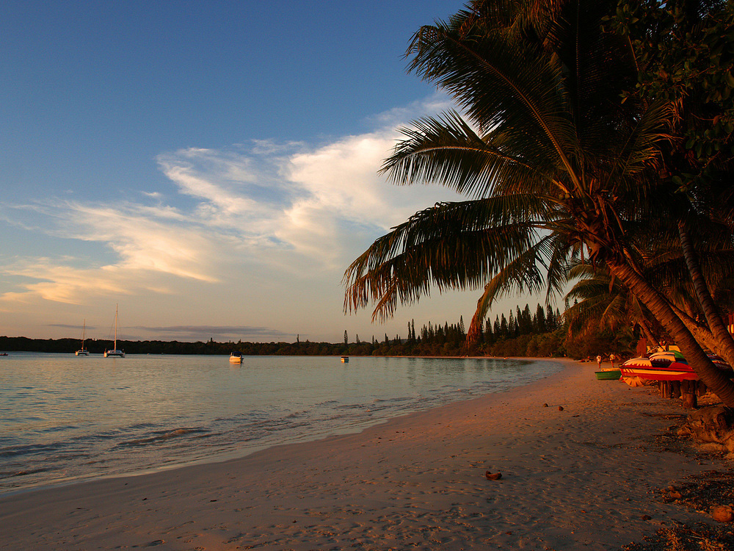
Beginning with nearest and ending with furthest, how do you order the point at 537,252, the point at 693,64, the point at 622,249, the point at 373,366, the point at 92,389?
the point at 693,64 → the point at 622,249 → the point at 537,252 → the point at 92,389 → the point at 373,366

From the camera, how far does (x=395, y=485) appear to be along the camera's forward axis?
5.60m

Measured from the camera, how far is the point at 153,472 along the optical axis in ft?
25.3

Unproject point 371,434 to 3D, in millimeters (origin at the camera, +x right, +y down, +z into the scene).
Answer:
(100, 3951, 10688)

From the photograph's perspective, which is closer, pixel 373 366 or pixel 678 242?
pixel 678 242

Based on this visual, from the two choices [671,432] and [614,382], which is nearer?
[671,432]

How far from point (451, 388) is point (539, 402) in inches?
487

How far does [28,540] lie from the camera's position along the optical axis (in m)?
4.37

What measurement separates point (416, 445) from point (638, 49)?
23.9 ft

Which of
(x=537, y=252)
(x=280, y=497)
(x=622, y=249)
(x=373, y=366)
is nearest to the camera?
(x=280, y=497)

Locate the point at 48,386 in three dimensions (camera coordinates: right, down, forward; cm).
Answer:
(-2222, 770, 2995)

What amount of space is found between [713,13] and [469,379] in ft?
113

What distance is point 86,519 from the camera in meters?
4.96

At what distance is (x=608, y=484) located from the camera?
5254mm

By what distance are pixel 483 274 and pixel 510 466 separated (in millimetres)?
3126

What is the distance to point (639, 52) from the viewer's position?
496 centimetres

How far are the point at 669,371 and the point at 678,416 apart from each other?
3.87m

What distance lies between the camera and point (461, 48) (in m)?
6.39

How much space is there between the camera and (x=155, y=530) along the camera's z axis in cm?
434

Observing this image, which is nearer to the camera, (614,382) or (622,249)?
(622,249)

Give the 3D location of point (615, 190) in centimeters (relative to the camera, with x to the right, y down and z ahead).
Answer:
(411, -140, 712)

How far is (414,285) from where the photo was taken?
299 inches

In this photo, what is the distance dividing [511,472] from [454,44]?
6196mm
